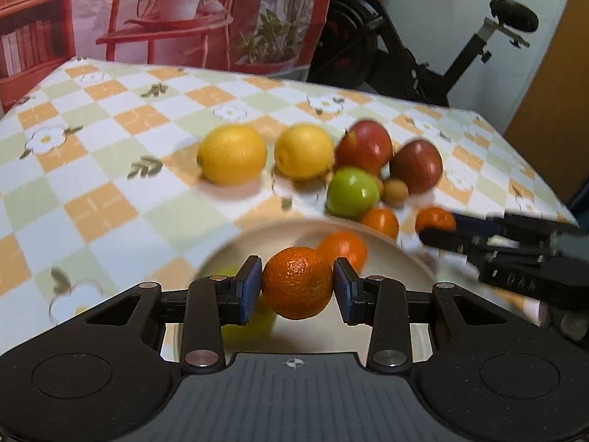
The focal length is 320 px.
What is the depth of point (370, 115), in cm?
48.4
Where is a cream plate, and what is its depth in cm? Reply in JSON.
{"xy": [279, 236], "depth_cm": 24.1}
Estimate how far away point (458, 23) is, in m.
1.195
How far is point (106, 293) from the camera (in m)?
0.189
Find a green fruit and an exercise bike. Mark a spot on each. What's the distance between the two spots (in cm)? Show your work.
Green fruit: pixel (353, 190), depth ≈ 27.6 cm
Exercise bike: pixel (348, 56), depth ≈ 135.0 cm
Difference in the image plane ≈ 62.6 cm
Depth difference = 135.0 − 27.6 = 107.4 cm
Distance = √(difference in the image plane² + depth difference²) = √(62.6² + 107.4²) = 124.3 cm
